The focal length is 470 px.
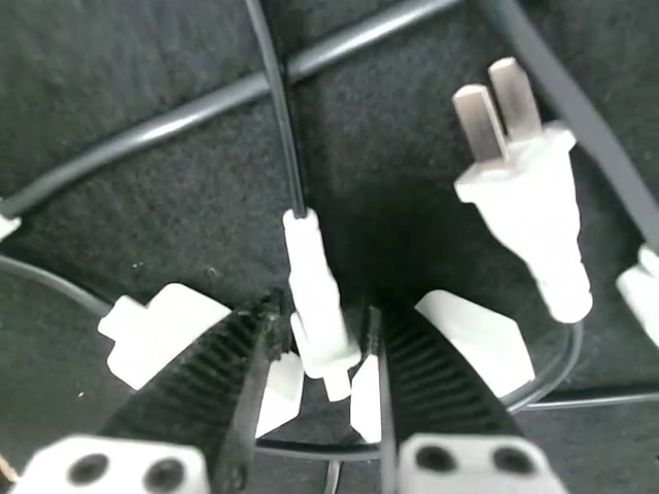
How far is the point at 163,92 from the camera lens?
0.093m

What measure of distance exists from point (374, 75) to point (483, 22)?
0.021 metres

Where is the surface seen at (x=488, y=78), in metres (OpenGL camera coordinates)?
(0.031, 0.030, -0.088)

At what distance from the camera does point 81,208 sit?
11.2 centimetres

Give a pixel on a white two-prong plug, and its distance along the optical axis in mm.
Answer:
[307, 258], 106 mm

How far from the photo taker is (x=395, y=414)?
85mm

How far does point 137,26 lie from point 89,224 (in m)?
0.052

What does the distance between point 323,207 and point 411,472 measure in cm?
5.8

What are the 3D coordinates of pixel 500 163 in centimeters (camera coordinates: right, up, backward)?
(3.2, 1.4, -8.4)

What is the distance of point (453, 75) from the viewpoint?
0.088 meters

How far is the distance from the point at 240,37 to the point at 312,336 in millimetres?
67

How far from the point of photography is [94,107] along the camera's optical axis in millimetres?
96

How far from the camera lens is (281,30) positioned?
0.085 m

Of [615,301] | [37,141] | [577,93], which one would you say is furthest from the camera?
[615,301]

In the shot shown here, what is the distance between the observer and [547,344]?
13.4 cm

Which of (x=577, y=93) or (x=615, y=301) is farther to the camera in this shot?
(x=615, y=301)

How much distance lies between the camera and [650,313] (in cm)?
10.5

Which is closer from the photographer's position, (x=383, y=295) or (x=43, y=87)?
(x=43, y=87)
